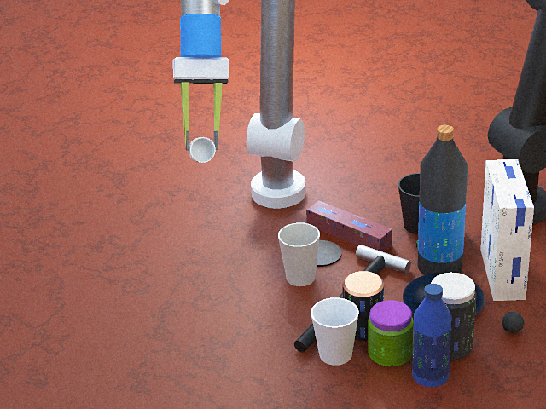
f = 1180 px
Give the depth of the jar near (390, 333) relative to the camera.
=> The jar near (390, 333) sits about 2.03 meters away.
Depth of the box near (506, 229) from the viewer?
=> Estimated at 2.13 meters.
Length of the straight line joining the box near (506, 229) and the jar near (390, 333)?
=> approx 0.30 meters
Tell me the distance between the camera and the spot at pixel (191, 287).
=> That's 2.30 meters.
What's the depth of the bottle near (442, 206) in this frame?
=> 2.19 meters or so.
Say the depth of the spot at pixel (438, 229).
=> Its depth is about 2.22 meters.
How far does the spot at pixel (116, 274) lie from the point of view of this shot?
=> Roughly 2.34 meters from the viewpoint.
